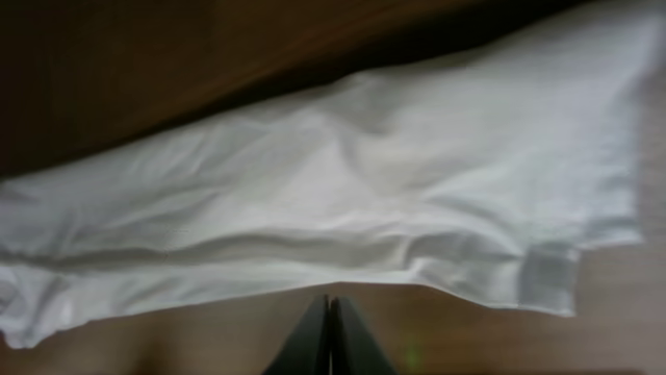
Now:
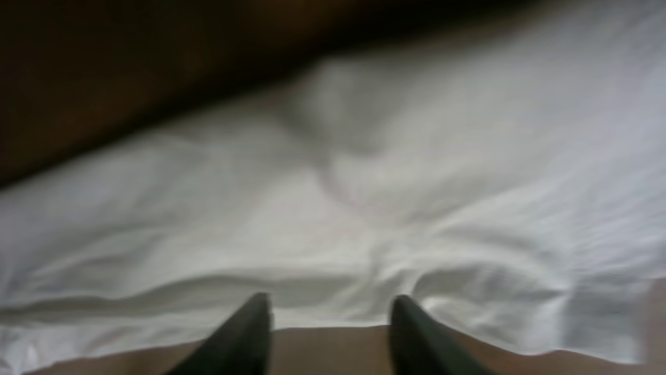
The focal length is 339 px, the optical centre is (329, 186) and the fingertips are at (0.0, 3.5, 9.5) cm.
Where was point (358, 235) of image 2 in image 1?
[366, 202]
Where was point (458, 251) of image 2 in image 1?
[441, 218]
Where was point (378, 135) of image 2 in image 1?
[385, 123]
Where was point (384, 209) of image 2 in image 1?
[387, 181]
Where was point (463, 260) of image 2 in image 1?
[444, 227]
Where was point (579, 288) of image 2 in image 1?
[529, 253]
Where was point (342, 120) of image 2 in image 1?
[363, 110]
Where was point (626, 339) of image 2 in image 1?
[564, 293]
